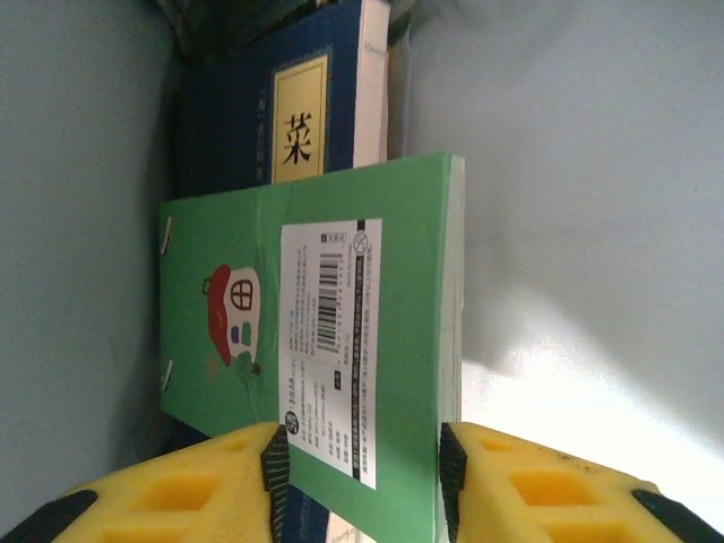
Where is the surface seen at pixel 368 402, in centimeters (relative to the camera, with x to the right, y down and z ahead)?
(0.1, 3.0, 10.8)

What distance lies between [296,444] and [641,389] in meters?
0.106

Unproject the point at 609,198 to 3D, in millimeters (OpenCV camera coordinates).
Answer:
(78, -25, 140)

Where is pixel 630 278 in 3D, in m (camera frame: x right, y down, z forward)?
(0.084, 0.001, 0.138)

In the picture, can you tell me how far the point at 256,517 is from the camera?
0.071 metres

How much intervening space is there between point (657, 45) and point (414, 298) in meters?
0.111

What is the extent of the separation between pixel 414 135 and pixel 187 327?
11.9cm

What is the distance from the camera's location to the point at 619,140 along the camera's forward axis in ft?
0.452

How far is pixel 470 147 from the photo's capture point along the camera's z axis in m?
0.165

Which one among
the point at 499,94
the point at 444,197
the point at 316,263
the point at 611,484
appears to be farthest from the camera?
the point at 499,94

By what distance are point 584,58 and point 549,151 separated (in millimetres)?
30

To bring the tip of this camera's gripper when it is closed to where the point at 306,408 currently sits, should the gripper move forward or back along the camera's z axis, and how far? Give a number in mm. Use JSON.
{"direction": "forward", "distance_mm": 31}

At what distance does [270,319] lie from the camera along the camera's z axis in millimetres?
135

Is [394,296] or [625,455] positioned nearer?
[394,296]

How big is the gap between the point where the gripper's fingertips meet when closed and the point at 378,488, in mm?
21

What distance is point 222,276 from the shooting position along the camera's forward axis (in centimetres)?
15.4

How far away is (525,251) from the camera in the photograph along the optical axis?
156 mm

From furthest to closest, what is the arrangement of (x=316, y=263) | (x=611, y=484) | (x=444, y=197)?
1. (x=316, y=263)
2. (x=444, y=197)
3. (x=611, y=484)

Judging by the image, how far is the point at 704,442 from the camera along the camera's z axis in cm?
12.5

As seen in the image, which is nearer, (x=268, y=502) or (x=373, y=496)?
(x=268, y=502)

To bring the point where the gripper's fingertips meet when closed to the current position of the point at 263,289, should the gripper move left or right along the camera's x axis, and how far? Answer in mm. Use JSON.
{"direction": "left", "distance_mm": 31}

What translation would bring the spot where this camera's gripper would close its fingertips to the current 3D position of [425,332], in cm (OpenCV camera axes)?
(1.3, -2.3, 0.2)

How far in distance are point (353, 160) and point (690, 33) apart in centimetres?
10.2

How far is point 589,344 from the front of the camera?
0.478ft

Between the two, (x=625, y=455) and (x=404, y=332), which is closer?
(x=404, y=332)

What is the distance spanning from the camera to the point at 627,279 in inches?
5.47

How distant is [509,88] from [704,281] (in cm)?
8.5
